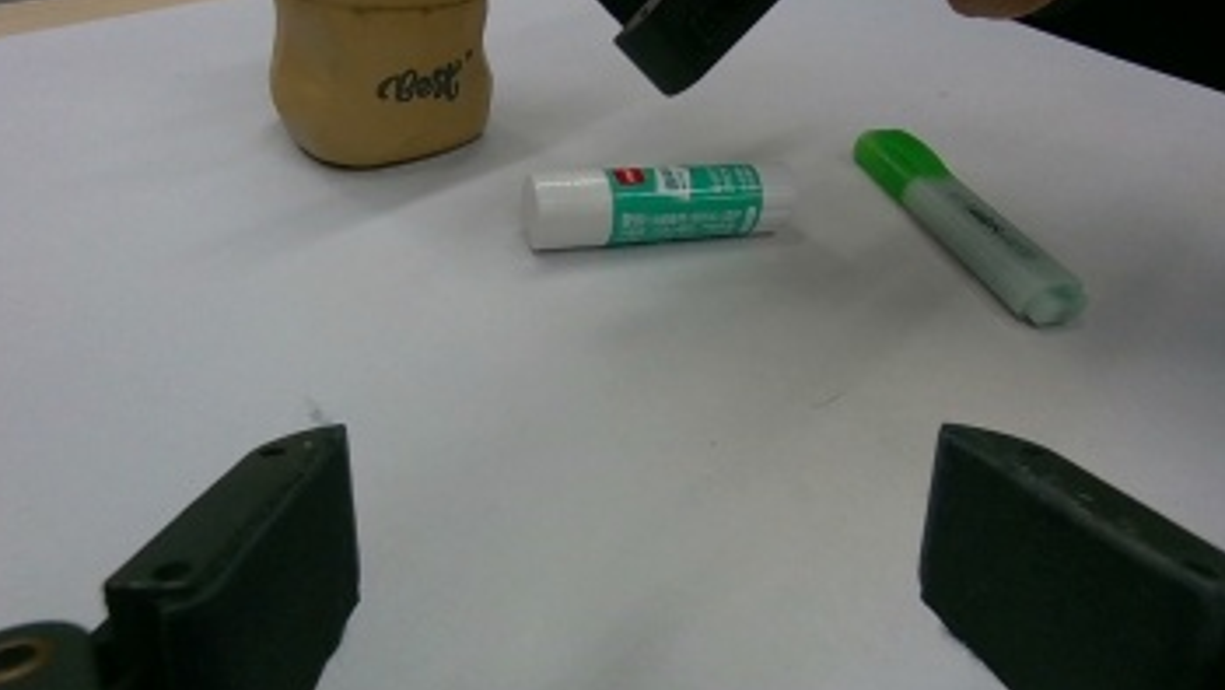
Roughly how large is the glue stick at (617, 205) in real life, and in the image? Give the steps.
Real size ~ 9.7 cm
Edge pixels: (522, 212), (791, 194)
Size in the image = sqrt((791 - 522)**2 + (212 - 194)**2) = 270 px
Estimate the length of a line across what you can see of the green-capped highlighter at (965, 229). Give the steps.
Real size ~ 2.4 cm
Edge pixels: (949, 248), (989, 203)
Size in the image = sqrt((989 - 949)**2 + (248 - 203)**2) = 60 px
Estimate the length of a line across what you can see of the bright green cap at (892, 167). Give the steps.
Real size ~ 2.4 cm
Edge pixels: (878, 182), (918, 142)
Size in the image = sqrt((918 - 878)**2 + (182 - 142)**2) = 57 px
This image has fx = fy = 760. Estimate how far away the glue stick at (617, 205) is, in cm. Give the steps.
Depth = focal length * real size / size in the image = 760 * 9.7 / 270 = 27.3 cm
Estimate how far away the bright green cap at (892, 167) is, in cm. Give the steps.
Depth = focal length * real size / size in the image = 760 * 2.4 / 57 = 32.0 cm
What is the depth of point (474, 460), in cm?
20.1
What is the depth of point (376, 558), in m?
0.178
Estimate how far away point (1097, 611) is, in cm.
7.2
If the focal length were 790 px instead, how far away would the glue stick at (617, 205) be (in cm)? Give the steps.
Depth = focal length * real size / size in the image = 790 * 9.7 / 270 = 28.4 cm
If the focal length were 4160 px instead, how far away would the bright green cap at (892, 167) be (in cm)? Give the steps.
Depth = focal length * real size / size in the image = 4160 * 2.4 / 57 = 175.2 cm
